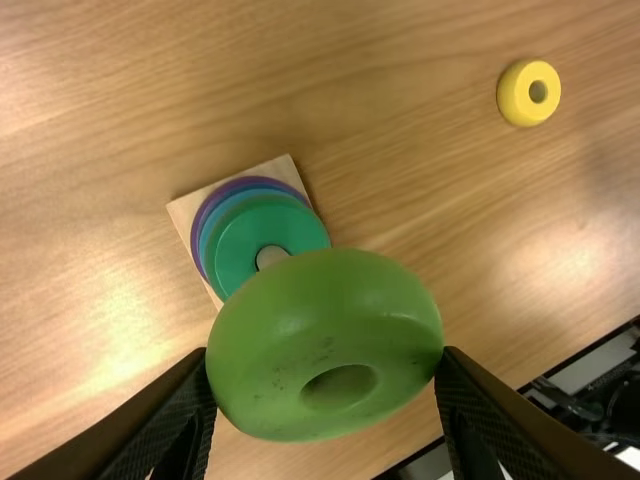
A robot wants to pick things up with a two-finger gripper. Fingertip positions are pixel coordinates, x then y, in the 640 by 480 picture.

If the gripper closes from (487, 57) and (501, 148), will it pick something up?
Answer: No

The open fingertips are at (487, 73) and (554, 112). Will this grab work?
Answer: Yes

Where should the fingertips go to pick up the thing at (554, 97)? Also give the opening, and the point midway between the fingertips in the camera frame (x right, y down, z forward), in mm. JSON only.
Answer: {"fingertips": [[513, 50], [528, 139]], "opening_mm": 70, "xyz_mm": [157, -112, 308]}

